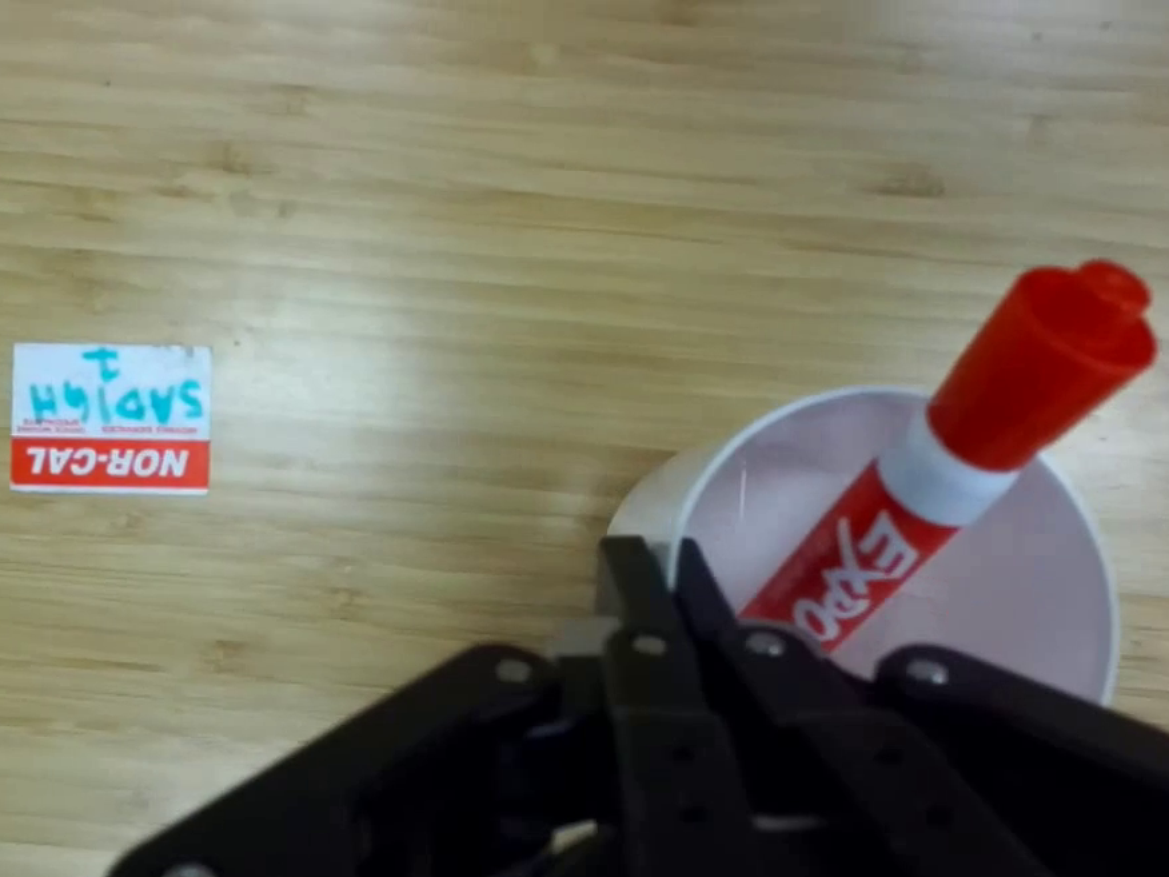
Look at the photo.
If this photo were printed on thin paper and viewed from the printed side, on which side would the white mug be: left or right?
right
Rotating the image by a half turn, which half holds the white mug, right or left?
left
